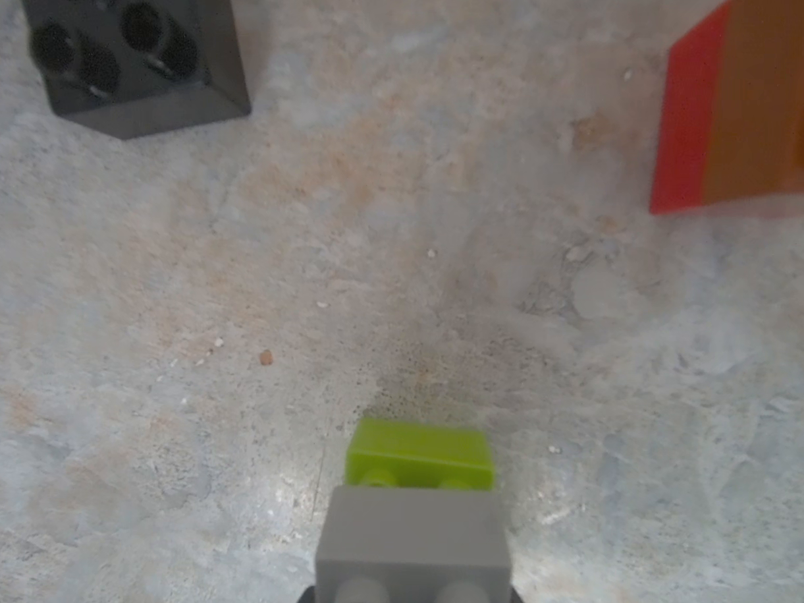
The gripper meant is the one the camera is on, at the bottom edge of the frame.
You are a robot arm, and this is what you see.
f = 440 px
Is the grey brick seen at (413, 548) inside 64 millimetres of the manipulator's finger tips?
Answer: yes
